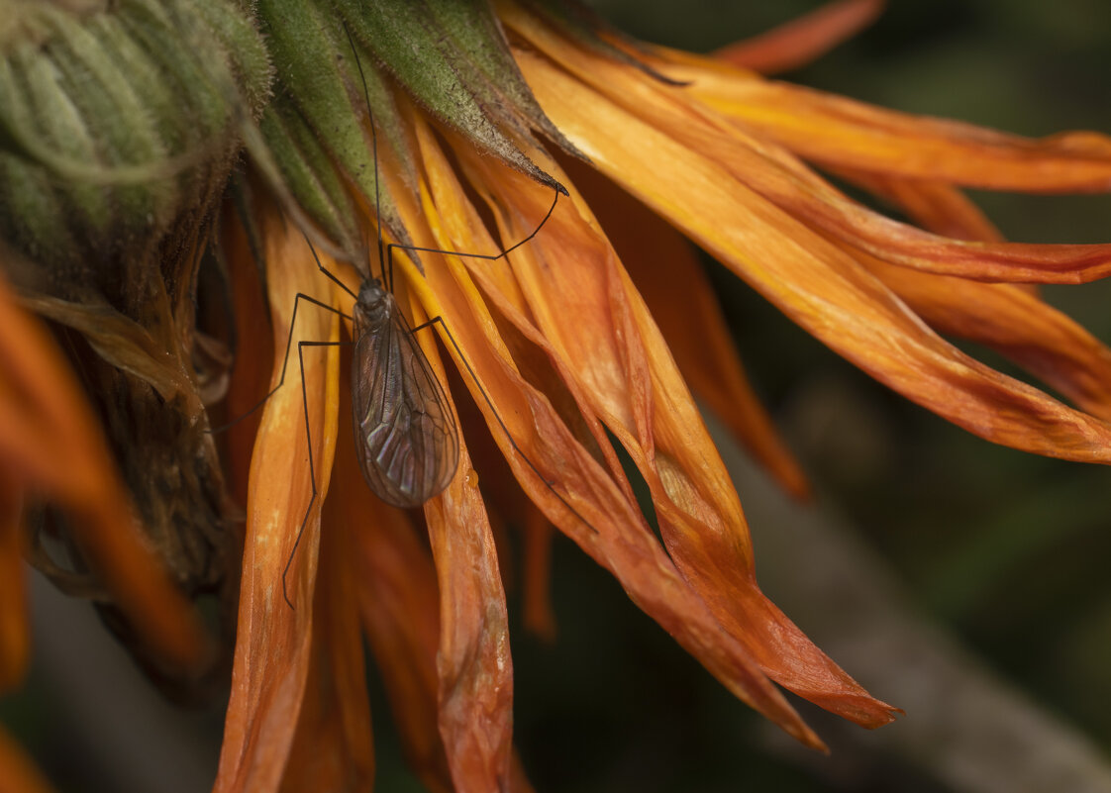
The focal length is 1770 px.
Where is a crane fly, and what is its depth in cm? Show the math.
Location: (394, 383)
Endpoints: (354, 50), (399, 503)
Apparent span = sqrt((399 - 354)^2 + (503 - 50)^2) = 455 px
Real span ≈ 1.8 cm
Depth = focal length * real span / apparent span = 1770 * 1.8 / 455 = 7.0 cm
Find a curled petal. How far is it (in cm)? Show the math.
Location: (570, 461)
Endpoints: (401, 208), (814, 745)
Apparent span = sqrt((814 - 401)^2 + (745 - 208)^2) = 677 px
Real span ≈ 2.4 cm
Depth = focal length * real span / apparent span = 1770 * 2.4 / 677 = 6.3 cm
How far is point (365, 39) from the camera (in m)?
0.069
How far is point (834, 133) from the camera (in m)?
0.077
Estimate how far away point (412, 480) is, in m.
0.068
